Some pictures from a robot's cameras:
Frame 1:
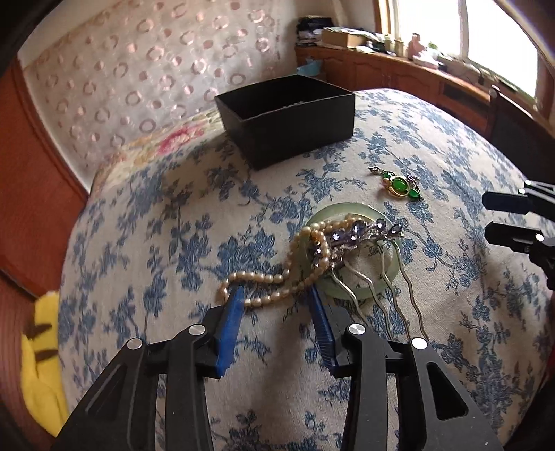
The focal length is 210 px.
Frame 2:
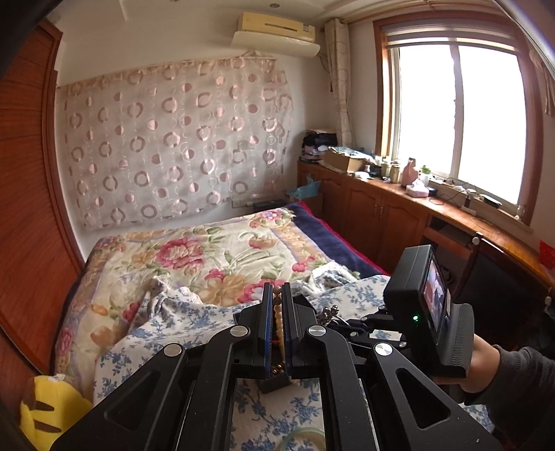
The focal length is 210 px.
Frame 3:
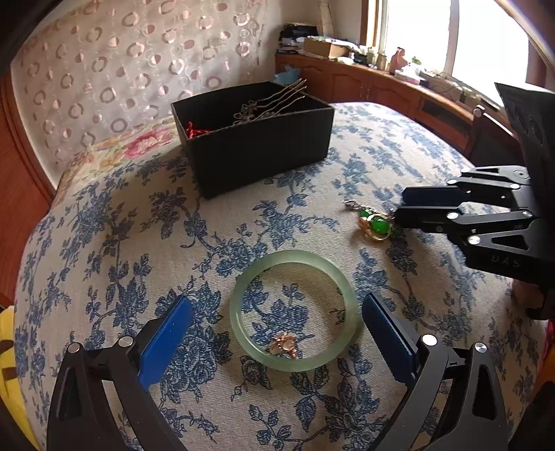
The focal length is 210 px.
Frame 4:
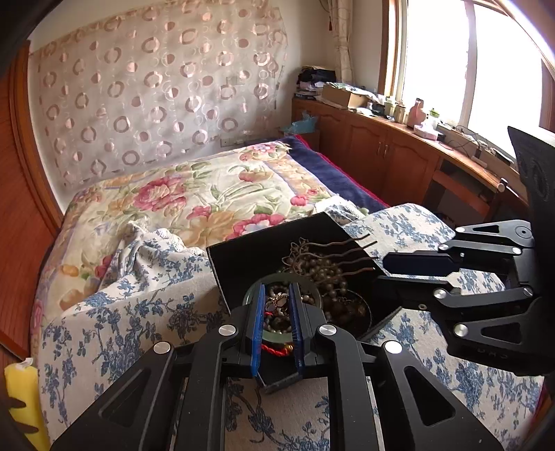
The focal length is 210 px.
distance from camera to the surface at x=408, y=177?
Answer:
112.3 cm
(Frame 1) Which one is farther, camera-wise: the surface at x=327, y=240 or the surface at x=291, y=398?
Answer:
the surface at x=327, y=240
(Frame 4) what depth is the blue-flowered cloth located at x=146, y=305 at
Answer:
19.0 cm
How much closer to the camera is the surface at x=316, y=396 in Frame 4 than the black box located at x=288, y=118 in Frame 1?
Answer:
3.6 cm
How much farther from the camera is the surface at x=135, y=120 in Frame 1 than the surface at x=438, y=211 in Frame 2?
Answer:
37.2 cm
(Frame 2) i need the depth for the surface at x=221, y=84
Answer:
153.2 cm
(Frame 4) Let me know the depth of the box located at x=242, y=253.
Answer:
19.7 cm
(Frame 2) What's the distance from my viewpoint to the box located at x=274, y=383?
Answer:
23.7 cm
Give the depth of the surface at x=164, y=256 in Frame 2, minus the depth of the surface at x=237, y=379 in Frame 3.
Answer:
93.1 cm
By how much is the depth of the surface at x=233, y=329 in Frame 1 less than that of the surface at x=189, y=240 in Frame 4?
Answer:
54.9 cm
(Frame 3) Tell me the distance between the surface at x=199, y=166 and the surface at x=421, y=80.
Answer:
162.2 cm
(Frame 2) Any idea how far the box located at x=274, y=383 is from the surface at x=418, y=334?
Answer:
19.8 cm
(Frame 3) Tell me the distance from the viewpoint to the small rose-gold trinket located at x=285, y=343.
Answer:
9.5 cm
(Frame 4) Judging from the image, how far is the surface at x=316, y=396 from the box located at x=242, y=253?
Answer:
14.5 cm
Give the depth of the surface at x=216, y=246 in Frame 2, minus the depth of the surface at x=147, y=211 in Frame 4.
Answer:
36.5 cm
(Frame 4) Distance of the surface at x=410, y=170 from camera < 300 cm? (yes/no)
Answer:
yes
